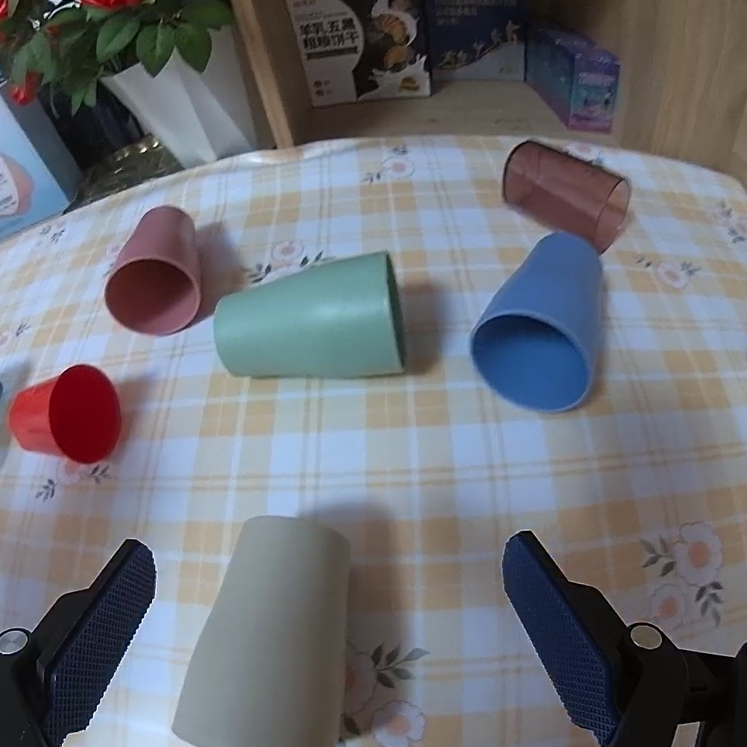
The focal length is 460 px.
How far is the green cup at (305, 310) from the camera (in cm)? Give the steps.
Actual size ~ 6.2 cm
Endpoints: (300, 270), (314, 378)
Size in pixels = sqrt((314 - 300)**2 + (378 - 270)**2) = 109 px
Distance = focal length * actual size / size in pixels = 460 * 6.2 / 109 = 26.2 cm
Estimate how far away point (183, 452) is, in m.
0.282
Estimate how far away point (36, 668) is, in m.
0.063
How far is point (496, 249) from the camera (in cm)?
32.1
